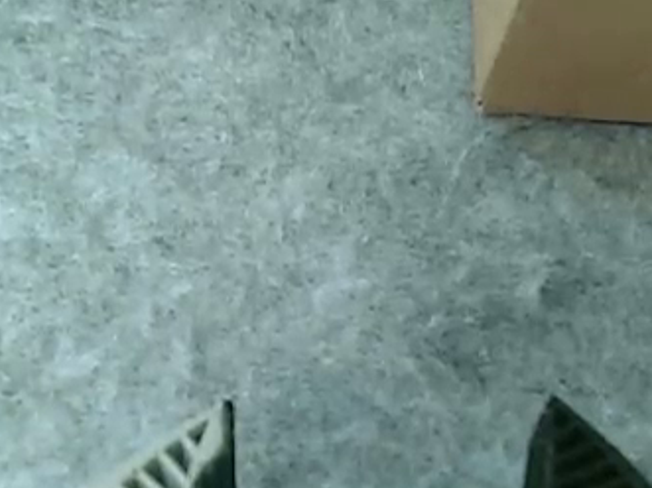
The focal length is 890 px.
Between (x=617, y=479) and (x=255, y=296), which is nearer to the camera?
(x=617, y=479)

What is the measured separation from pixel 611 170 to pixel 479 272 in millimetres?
40

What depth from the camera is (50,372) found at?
175 mm

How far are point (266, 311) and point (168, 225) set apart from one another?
29mm

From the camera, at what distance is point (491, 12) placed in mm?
200

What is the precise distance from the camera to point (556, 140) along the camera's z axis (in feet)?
0.66

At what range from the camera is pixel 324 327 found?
0.18m

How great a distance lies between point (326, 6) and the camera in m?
0.21

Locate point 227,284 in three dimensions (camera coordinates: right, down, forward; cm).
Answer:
(-2.0, 0.8, 18.4)

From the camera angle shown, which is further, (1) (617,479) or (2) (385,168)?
(2) (385,168)

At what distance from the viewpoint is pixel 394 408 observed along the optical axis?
17.5cm

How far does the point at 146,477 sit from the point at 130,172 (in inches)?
3.74

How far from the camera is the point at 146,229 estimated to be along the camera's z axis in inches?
7.42

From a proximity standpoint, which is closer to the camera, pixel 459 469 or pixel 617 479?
pixel 617 479

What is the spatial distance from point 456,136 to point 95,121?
0.08 meters

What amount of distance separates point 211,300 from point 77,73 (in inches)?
2.45

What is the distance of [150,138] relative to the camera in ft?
0.65

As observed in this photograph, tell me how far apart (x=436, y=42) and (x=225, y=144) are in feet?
0.18

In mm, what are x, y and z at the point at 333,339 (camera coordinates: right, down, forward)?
(2, 20, 181)

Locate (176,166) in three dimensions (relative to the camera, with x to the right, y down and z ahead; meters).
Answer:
(-0.032, -0.017, 0.195)

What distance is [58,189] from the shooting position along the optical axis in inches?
7.52
